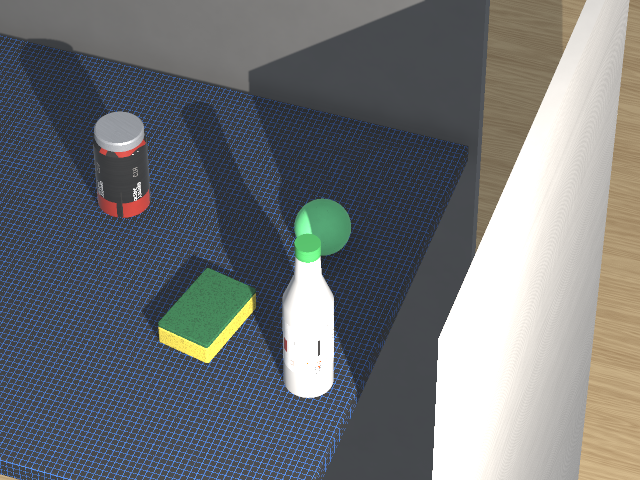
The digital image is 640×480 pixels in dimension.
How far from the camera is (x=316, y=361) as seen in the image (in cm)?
305.8

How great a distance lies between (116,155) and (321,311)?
39.1cm

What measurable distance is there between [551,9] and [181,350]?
191.3 cm

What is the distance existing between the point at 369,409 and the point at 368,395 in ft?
0.10

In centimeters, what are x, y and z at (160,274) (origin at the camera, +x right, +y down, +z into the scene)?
(-19.9, 4.3, 324.7)

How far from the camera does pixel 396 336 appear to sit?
146.91 inches

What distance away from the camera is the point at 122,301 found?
321.4cm

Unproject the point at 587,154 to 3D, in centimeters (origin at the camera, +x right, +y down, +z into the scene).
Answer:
(32.2, -10.3, 314.2)

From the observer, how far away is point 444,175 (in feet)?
11.06

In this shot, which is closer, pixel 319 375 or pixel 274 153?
pixel 319 375

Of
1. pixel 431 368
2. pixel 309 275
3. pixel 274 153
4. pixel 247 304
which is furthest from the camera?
pixel 431 368

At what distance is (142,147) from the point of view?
3248mm

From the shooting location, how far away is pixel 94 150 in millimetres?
3256

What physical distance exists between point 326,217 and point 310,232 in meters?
0.03

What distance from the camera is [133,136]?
3.23 m

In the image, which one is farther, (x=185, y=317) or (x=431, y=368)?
(x=431, y=368)

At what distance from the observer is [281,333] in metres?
3.17
